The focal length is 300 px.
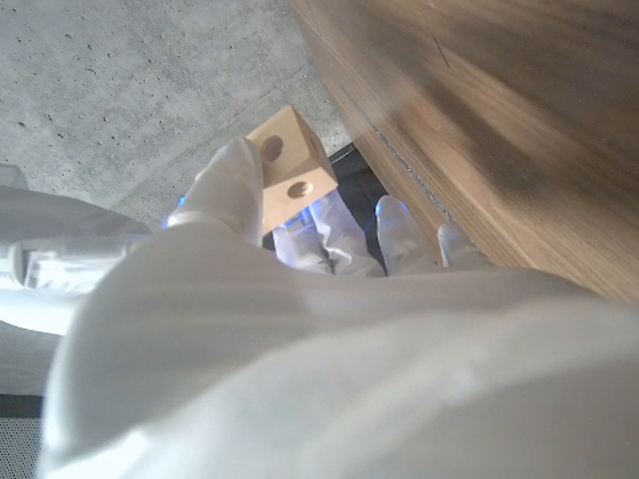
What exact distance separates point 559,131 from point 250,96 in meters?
0.770

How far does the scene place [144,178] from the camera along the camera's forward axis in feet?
2.772

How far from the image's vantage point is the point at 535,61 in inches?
4.41

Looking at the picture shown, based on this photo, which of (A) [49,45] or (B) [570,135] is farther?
(A) [49,45]

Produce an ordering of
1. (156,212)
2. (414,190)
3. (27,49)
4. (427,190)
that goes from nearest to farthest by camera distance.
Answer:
(427,190), (414,190), (27,49), (156,212)

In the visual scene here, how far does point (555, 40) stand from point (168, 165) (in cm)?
88.6

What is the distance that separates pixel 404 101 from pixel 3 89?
788 mm

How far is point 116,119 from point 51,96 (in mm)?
105

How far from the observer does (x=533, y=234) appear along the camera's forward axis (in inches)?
6.98

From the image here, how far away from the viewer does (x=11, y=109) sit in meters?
0.674

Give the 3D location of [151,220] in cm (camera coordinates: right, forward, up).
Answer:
(-48.3, 93.0, 5.1)

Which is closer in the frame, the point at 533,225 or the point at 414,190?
the point at 533,225

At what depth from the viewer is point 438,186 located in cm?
31.2

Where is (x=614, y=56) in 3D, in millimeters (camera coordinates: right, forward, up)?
(91, 83, 52)

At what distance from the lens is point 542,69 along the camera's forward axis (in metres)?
0.111

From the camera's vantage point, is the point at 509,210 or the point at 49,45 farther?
the point at 49,45

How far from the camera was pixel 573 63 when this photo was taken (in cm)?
9.7

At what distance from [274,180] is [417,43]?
0.146 m

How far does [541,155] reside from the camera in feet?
0.441

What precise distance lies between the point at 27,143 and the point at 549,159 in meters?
0.950

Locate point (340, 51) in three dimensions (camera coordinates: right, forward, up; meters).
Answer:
(0.032, 0.422, 0.243)

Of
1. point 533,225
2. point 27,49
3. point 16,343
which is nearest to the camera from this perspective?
point 533,225

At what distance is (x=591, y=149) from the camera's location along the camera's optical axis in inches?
4.16
